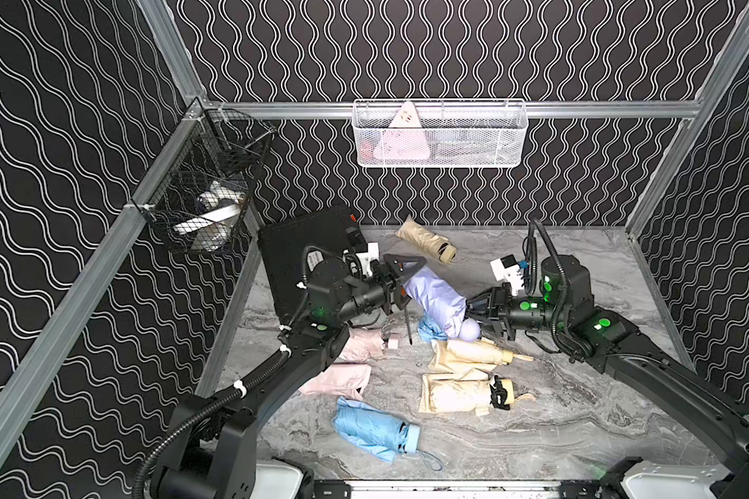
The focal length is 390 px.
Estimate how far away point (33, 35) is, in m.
0.544
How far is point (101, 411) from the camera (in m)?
0.663
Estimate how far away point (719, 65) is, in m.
0.877
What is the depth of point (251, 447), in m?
0.444
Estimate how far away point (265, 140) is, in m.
0.937
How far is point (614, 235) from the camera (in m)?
1.212
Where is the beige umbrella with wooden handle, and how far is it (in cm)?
(443, 393), 85.8 cm
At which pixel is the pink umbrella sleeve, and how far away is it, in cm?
(350, 380), 87.3 cm
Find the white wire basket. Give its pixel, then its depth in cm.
(446, 129), 96.1 cm
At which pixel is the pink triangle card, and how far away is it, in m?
(404, 139), 0.883 m
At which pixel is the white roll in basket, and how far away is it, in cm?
(218, 204), 86.7 cm
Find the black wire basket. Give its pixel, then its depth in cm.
(197, 197), 85.6 cm
